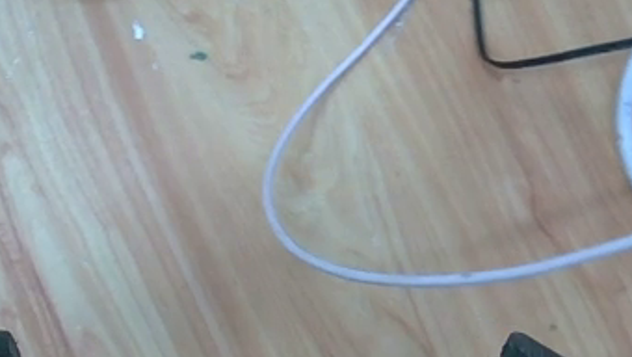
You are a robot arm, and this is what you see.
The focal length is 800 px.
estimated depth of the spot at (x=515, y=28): 32.8 centimeters
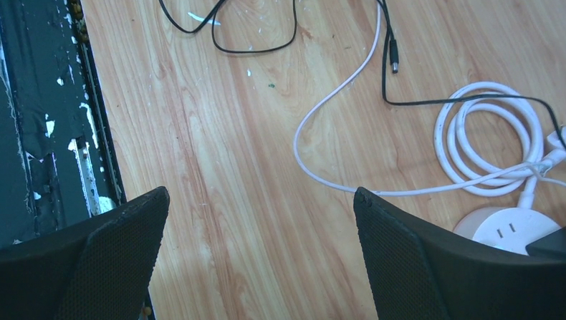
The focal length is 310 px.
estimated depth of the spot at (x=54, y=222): 25.5 centimeters
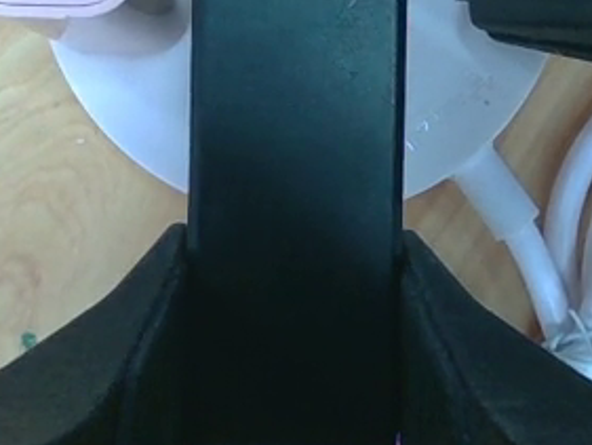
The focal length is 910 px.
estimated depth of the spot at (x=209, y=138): 12.3 centimeters
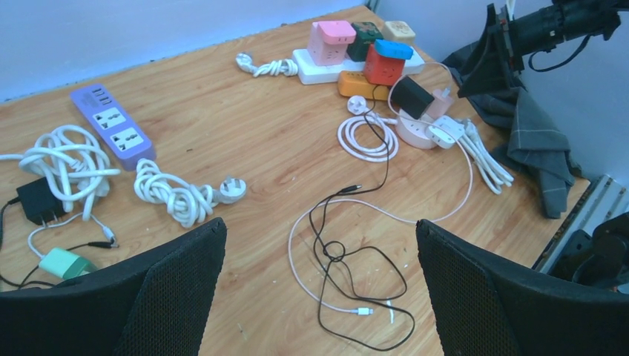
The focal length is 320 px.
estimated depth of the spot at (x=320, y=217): 48.9 centimeters
